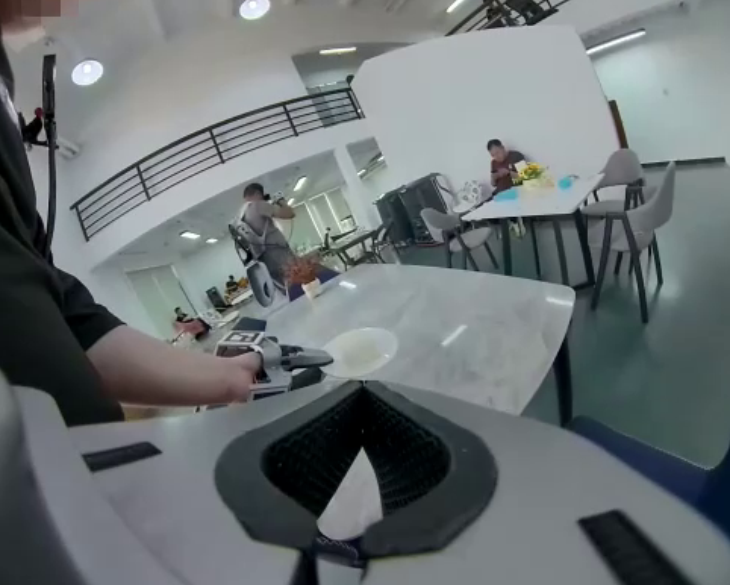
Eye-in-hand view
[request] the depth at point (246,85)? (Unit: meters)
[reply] 3.08m
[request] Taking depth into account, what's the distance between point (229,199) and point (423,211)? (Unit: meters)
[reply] 3.98m
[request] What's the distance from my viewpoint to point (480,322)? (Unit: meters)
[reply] 0.46m
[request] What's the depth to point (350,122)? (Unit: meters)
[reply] 3.99m
